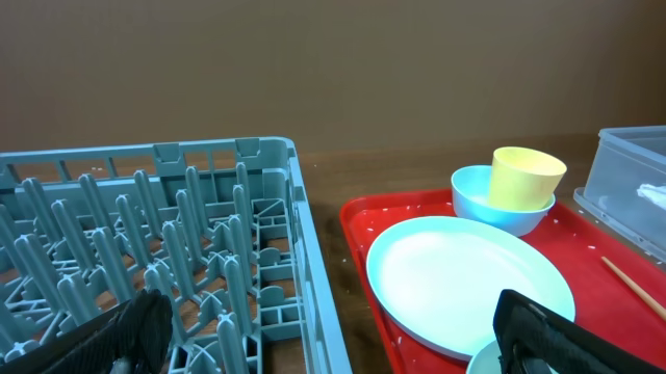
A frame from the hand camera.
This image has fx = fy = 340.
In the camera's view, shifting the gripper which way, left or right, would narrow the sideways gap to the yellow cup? right
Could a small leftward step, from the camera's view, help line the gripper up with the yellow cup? no
